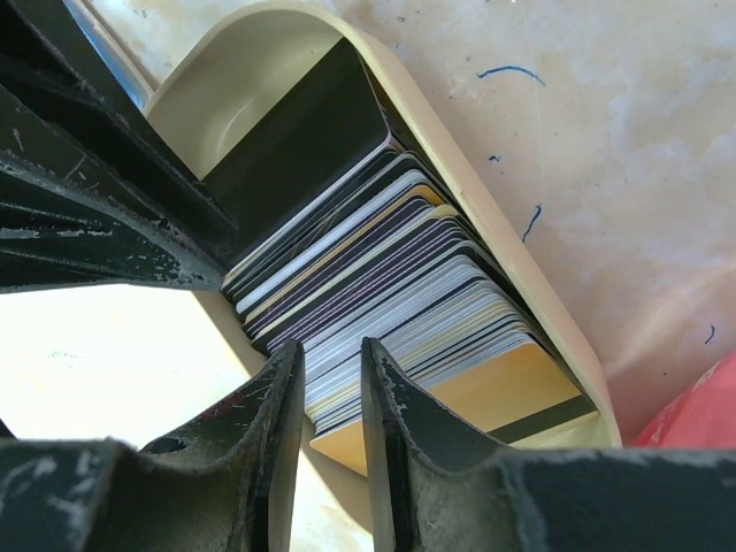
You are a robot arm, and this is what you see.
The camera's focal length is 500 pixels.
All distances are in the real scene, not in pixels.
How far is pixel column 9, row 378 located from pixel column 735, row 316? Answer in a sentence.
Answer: distance from pixel column 9, row 378 to pixel column 735, row 316 is roughly 37.6 centimetres
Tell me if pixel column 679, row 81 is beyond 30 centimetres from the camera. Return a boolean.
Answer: false
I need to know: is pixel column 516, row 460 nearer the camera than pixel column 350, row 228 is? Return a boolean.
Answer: true
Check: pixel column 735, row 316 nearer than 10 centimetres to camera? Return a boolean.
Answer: false
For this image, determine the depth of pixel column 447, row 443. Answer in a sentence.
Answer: The z-distance from the camera to pixel column 447, row 443 is 7.4 centimetres.
